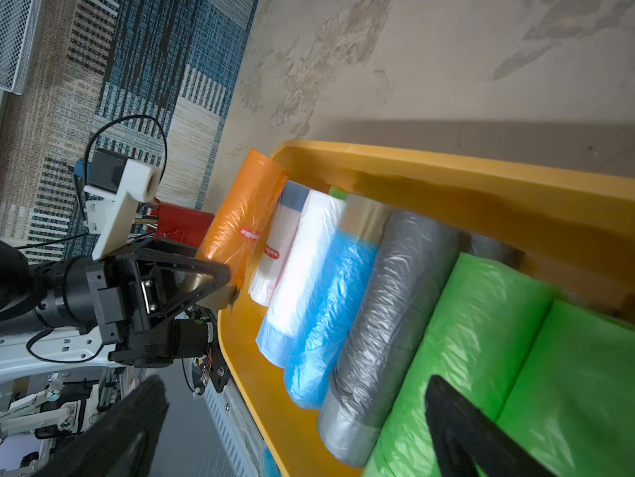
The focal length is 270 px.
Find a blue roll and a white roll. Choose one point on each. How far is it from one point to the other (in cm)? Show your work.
Blue roll: pixel (347, 267), depth ≈ 19.1 cm
White roll: pixel (323, 207), depth ≈ 22.3 cm
Difference in the image plane ≈ 4.5 cm
Depth difference = 22.3 − 19.1 = 3.2 cm
Distance = √(difference in the image plane² + depth difference²) = √(4.5² + 3.2²) = 5.5 cm
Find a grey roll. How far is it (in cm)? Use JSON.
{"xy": [416, 259], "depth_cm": 15.2}
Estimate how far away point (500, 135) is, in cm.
20.5
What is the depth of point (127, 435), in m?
0.074
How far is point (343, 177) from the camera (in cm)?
31.1
